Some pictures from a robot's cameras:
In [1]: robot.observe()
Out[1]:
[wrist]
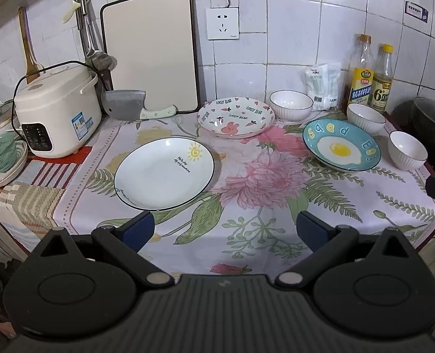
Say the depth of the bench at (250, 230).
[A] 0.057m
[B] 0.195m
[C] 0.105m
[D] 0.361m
D
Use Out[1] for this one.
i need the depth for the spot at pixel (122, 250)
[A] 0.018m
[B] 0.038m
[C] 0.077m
C
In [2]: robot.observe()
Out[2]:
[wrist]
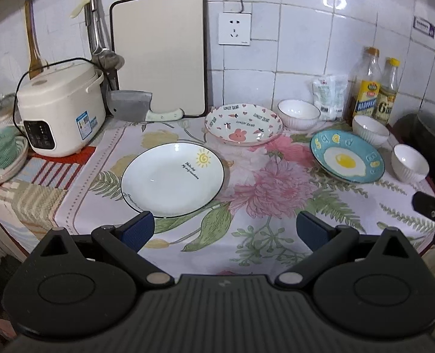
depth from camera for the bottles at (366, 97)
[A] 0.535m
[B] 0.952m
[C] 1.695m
A
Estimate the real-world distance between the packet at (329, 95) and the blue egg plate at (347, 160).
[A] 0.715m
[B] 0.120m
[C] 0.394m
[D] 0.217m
D
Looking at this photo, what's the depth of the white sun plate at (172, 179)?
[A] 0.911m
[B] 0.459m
B
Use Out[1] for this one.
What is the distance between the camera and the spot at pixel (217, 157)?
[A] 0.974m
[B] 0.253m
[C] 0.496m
C
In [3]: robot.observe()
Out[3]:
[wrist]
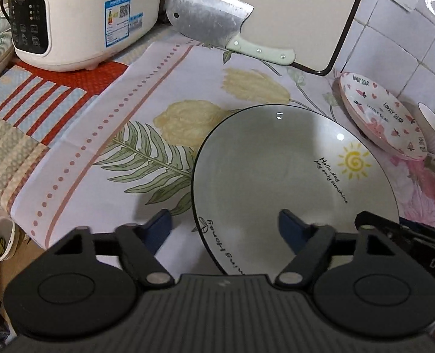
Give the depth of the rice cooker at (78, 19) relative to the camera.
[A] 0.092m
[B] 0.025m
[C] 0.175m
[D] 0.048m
C
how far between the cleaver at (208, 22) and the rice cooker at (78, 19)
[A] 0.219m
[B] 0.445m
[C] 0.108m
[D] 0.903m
A
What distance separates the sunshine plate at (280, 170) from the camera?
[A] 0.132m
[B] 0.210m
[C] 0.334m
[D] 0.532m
B
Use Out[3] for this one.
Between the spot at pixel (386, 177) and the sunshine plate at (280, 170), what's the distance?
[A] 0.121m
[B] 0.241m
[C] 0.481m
A
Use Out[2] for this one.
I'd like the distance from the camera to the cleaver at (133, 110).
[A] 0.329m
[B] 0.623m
B
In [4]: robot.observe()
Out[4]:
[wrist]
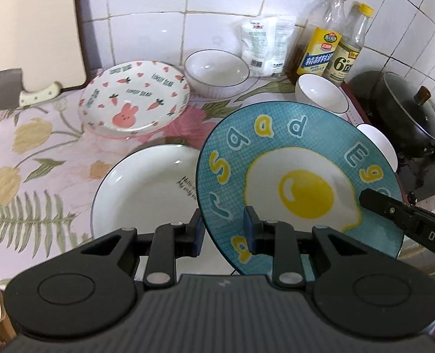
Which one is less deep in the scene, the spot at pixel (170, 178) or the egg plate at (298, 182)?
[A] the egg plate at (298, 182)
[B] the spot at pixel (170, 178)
A
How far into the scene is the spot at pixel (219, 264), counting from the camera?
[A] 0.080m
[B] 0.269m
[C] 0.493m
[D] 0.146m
B
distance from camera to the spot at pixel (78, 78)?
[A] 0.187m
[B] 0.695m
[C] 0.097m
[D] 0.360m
D
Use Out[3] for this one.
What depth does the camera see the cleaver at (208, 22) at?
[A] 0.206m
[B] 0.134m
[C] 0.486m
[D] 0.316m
D
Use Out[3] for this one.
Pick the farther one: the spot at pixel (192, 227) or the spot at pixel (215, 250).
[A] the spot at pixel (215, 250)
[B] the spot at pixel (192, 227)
B
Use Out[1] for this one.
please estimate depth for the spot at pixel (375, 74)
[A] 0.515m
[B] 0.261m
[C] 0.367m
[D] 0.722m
A
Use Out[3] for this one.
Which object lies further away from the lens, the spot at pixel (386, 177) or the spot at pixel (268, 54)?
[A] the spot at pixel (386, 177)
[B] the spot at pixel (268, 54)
B
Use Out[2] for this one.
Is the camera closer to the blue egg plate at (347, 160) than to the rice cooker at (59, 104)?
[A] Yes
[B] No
B
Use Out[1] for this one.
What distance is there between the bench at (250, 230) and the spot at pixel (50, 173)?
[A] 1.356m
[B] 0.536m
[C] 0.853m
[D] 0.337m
B
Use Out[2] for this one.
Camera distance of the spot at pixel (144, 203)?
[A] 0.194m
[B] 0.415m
B
